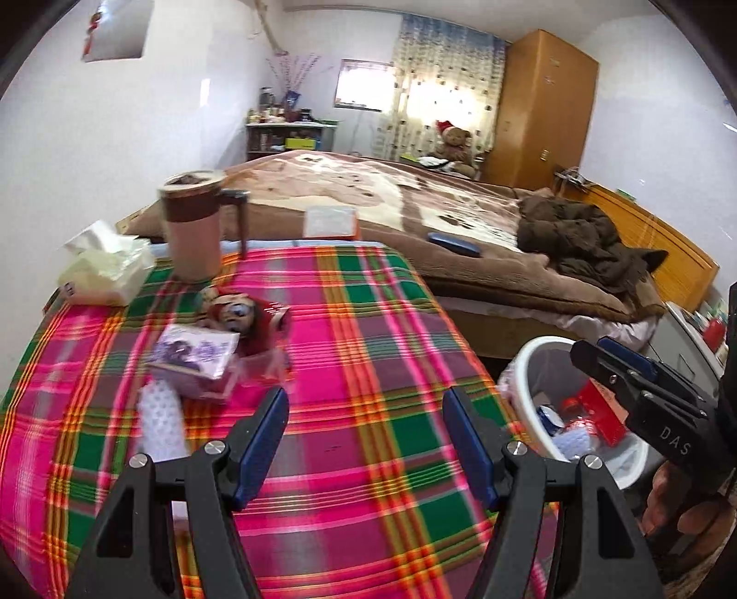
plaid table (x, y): x=368, y=322
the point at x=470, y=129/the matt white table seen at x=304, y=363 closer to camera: No matt white table visible.
